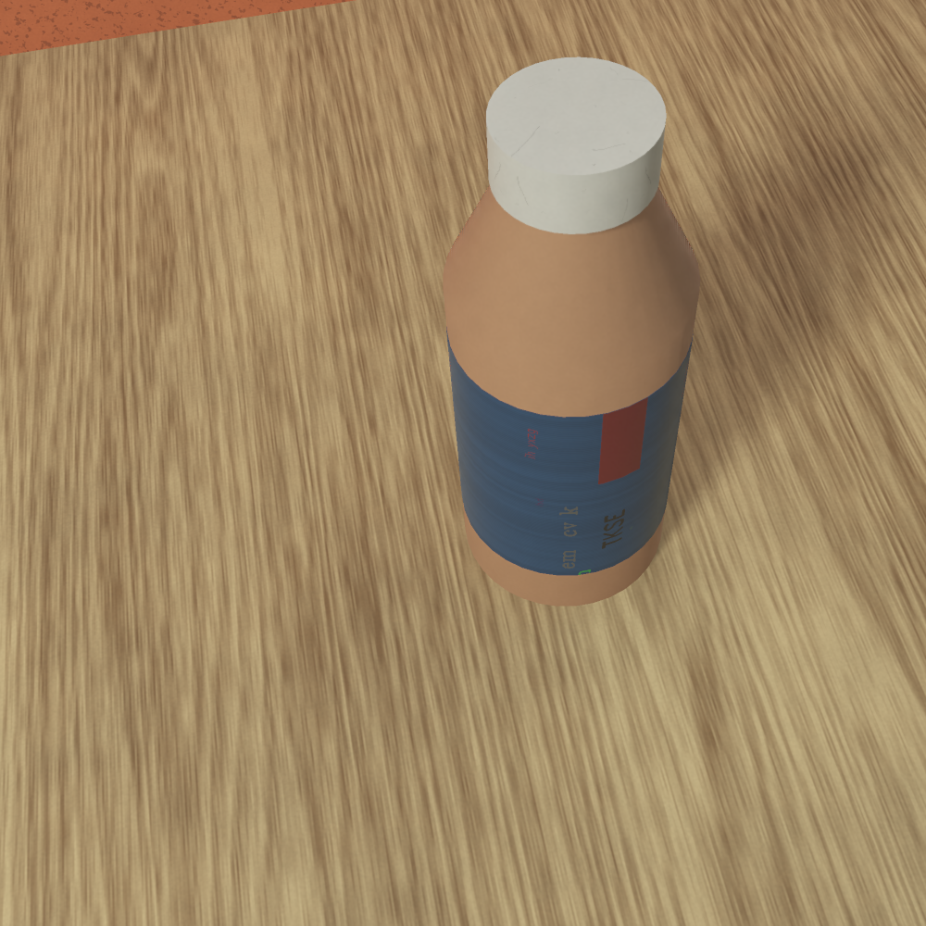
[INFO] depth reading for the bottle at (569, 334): 8.6 in
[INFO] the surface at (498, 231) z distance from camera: 8.5 in
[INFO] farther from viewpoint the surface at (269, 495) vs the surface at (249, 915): The surface at (269, 495)
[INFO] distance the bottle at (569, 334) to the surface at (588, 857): 4.5 in
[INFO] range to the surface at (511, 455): 9.8 in
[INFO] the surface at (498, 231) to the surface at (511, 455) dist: 2.0 in
